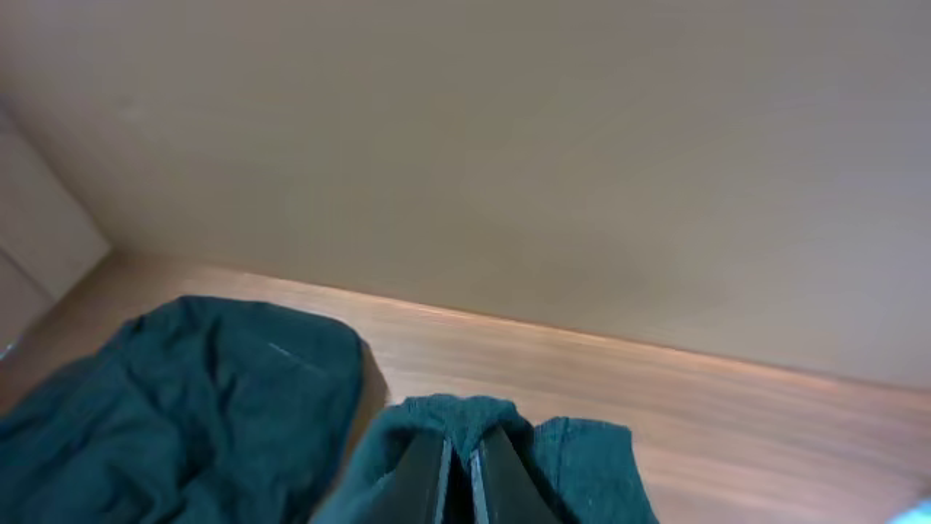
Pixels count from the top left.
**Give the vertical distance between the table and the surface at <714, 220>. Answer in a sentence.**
It's 0.227 meters up.

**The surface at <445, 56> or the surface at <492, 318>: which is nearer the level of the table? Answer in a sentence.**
The surface at <492, 318> is lower.

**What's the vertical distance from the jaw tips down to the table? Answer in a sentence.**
I'd estimate 0.441 meters.

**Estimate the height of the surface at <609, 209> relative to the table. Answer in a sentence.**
It's 0.221 meters up.

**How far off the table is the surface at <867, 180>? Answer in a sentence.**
It's 0.293 meters up.

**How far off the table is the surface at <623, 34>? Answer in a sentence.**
Its height is 0.391 meters.

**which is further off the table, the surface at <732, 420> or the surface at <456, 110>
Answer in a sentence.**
It's the surface at <456, 110>.

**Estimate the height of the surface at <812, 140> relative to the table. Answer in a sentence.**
Its height is 0.324 meters.

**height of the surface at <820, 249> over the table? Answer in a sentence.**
It's 0.210 meters up.

